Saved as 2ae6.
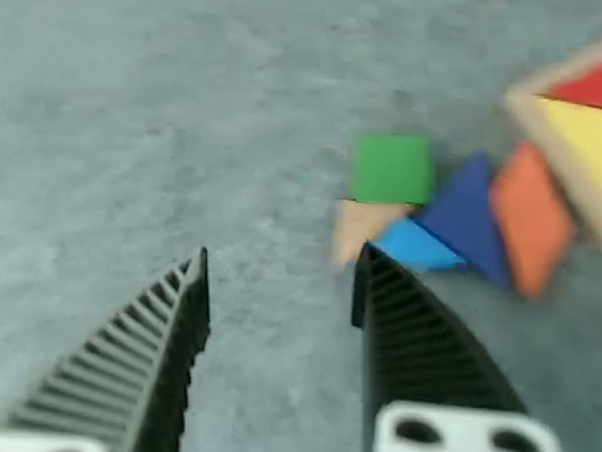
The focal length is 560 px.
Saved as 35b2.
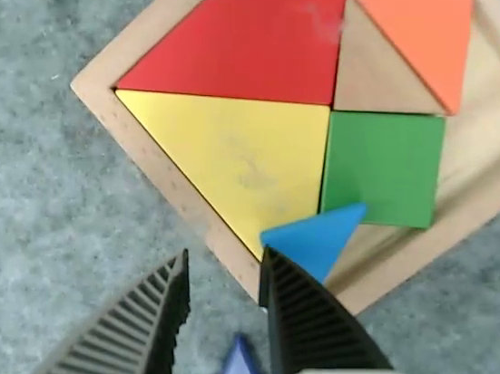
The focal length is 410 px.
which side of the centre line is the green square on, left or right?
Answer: right
